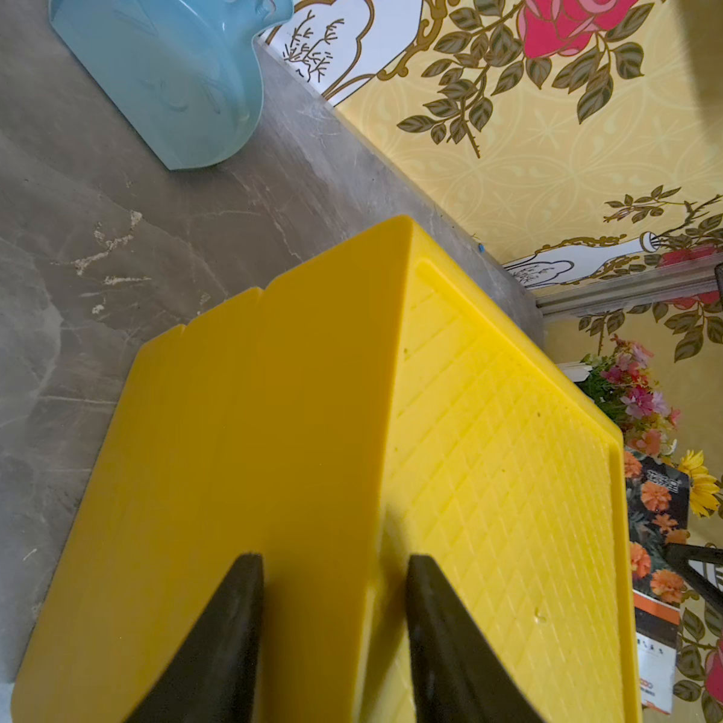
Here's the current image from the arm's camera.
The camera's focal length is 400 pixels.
Which way is the blue dustpan from the fingertips, left or right, and how far? I need it in mm.

120mm to the left

how far forward along the approach axis is the blue dustpan relative to the finger tips
I need it in mm.

309mm

Give the vertical distance between the gripper's pointing direction and the blue dustpan in the hand-mounted camera view. I need it in mm.

139mm up

